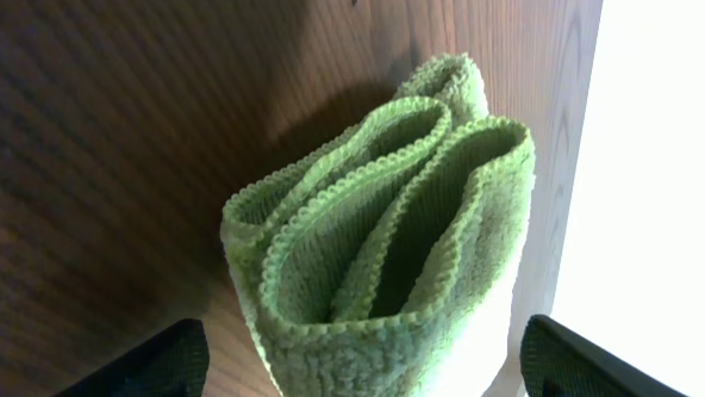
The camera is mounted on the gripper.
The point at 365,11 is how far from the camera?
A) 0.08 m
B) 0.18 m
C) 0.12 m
C)
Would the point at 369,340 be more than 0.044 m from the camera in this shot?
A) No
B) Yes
B)
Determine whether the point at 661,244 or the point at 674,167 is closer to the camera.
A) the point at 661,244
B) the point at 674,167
B)
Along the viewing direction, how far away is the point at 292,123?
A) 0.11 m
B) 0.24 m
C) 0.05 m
A)
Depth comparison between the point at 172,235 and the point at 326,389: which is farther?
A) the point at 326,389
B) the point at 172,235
B)
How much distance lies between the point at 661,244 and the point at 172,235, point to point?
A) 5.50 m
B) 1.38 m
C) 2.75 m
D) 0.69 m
D)
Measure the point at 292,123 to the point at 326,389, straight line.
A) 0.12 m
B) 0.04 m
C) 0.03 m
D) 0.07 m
D)
